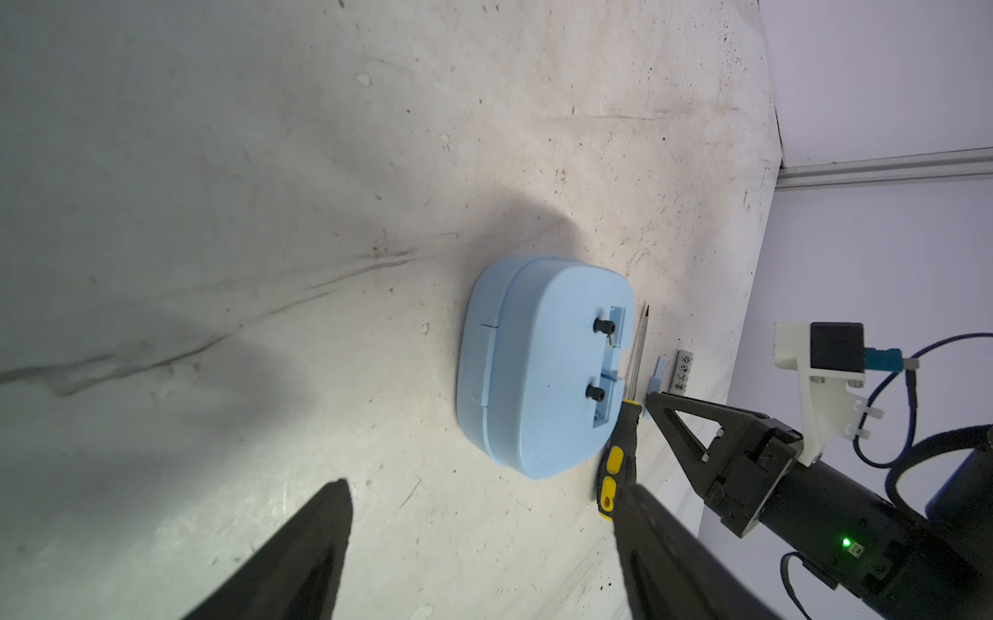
[request] How far ahead, along the approach direction, is the screwdriver near (618, 461) from the gripper fingers?
[reply] Approximately 12.2 centimetres.
[request] distance left right from fingers to the screwdriver near (618, 461)?
[reply] 9.8 centimetres to the right.
